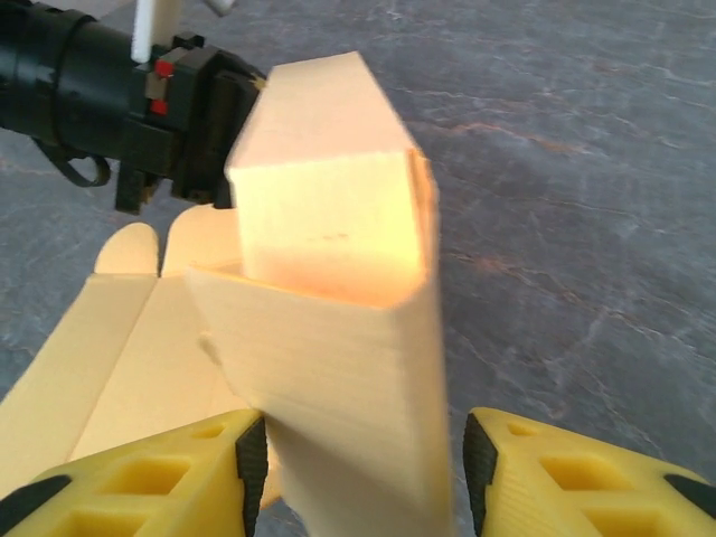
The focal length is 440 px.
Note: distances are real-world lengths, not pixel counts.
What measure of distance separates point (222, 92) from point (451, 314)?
156 mm

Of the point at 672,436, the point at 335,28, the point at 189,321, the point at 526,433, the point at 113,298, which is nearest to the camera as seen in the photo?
the point at 526,433

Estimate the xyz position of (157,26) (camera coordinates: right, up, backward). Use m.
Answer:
(-0.083, 0.096, -0.175)

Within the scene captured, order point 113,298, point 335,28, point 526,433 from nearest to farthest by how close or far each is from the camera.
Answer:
point 526,433 < point 113,298 < point 335,28

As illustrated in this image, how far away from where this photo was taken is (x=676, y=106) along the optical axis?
0.28 meters

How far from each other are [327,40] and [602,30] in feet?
0.75

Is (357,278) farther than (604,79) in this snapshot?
No

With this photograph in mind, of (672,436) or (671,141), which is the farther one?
(671,141)

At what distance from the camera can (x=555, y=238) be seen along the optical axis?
247 mm

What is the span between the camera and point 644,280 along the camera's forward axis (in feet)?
0.74

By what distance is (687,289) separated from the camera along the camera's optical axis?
0.22 metres

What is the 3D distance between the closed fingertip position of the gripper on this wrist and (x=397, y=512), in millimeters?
20

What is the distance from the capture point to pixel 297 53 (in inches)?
15.46

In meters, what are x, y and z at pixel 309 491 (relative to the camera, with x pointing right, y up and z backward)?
(-0.013, -0.053, -0.102)

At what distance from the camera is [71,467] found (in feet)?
0.22

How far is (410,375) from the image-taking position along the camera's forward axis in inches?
2.89

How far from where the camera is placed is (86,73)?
17.6 cm

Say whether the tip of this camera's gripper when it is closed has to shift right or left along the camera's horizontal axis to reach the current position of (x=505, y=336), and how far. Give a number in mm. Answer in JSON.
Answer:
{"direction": "right", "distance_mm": 72}

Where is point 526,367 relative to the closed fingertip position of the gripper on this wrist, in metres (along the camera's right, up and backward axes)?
(0.080, -0.015, -0.120)

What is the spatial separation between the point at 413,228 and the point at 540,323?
161 millimetres

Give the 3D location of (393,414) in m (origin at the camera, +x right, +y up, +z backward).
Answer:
(0.005, -0.027, -0.078)

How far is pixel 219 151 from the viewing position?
0.658 ft

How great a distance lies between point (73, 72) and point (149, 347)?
0.467 ft

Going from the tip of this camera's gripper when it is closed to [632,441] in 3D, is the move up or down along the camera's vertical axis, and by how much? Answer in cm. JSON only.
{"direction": "down", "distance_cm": 4.2}

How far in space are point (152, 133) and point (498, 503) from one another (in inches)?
6.64

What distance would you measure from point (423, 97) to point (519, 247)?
15.0 centimetres

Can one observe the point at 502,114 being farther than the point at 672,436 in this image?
Yes
